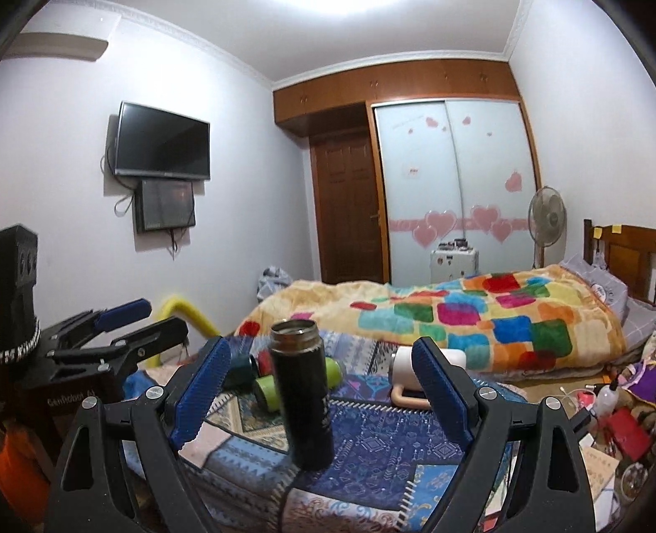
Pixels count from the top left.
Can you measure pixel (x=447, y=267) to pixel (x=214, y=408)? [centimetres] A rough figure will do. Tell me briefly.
Around 177 cm.
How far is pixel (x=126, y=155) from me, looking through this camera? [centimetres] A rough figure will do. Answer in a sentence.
Pixel (x=126, y=155) sits about 93 cm away.
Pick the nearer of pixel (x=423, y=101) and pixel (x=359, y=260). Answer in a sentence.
Pixel (x=423, y=101) sits closer.
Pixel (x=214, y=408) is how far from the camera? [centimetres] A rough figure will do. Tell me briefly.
Close to 40 cm.
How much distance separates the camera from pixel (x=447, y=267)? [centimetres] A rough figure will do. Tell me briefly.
Maybe 176 cm.
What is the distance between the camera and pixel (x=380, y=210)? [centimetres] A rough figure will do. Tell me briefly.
224 cm, roughly.
